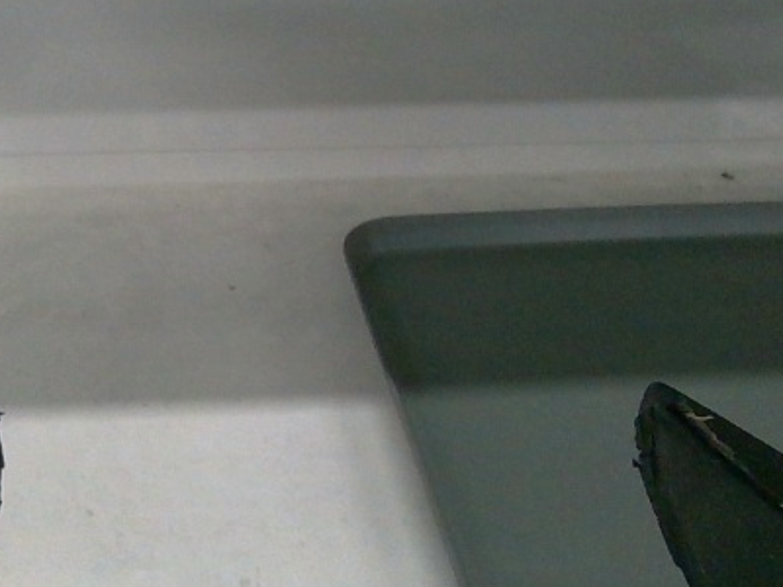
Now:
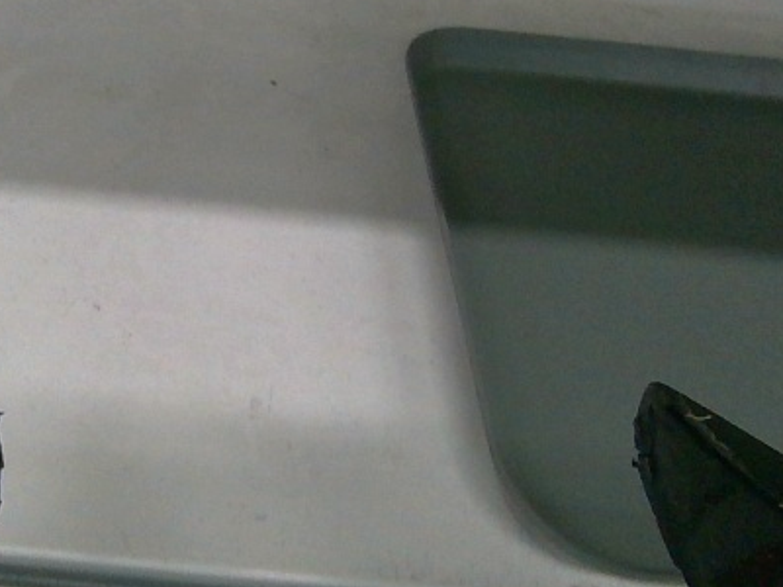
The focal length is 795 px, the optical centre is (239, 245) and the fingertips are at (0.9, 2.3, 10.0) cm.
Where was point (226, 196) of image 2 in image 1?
[198, 394]
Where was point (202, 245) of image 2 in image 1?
[181, 442]
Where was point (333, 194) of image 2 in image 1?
[296, 378]
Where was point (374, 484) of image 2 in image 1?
out of view
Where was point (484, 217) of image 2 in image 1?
[431, 380]
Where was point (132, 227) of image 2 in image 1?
[116, 435]
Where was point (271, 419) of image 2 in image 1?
out of view
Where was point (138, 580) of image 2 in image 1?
out of view
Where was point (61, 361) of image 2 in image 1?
[59, 568]
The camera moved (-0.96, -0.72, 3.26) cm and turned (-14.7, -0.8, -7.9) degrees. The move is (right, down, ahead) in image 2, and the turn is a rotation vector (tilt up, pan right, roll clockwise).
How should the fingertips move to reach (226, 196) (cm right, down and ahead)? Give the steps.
Match in image 1: (198, 394)
Lens distortion: small
Corrected for the turn = (198, 394) rotated by (14.7, 0.8, 7.9) degrees = (204, 183)
Shift in x = 204 - 226 = -22 px
Pixels from centre = 204 - 239 = -35 px
Depth = (focal length × move right - pixels from centre × move ahead) / shift = (795 × (-0.96) - (-35) × 3.26) / (-22) = (-763.2 - (-114.1)) / (-22) = -649.1 / (-22) = 29.5 cm
Right of the camera = (x - centre x) × depth / focal length = (226 - 239) × 29.5 / 795 = -0.5 cm
Down from the camera = (y - centre y) × depth / focal length = (196 - 245) × 29.5 / 795 = -1.8 cm
Offset = (right, down, depth) - fingertips = (-0.5, -1.8, 29.5) - (0.9, 2.3, 10.0) = (-1.4, -4.1, 19.5) cm
Would the fingertips close on that exact spot? no
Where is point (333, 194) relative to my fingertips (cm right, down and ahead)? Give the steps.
Match in image 1: (296, 378)
Lens distortion: small
Corrected for the turn = (296, 378) rotated by (14.7, 0.8, 7.9) degrees = (302, 181)
Shift in x = 302 - 333 = -31 px
Pixels from centre = 302 - 239 = 63 px
Depth = (focal length × move right - pixels from centre × move ahead) / shift = (795 × (-0.96) - 63 × 3.26) / (-31) = (-763.2 - 205.38) / (-31) = -968.58 / (-31) = 31.2 cm
Right of the camera = (x - centre x) × depth / focal length = (333 - 239) × 31.2 / 795 = 3.7 cm
Down from the camera = (y - centre y) × depth / focal length = (194 - 245) × 31.2 / 795 = -2.0 cm
Offset = (right, down, depth) - fingertips = (3.7, -2.0, 31.2) - (0.9, 2.3, 10.0) = (2.8, -4.3, 21.2) cm
Would the fingertips close on that exact spot? no
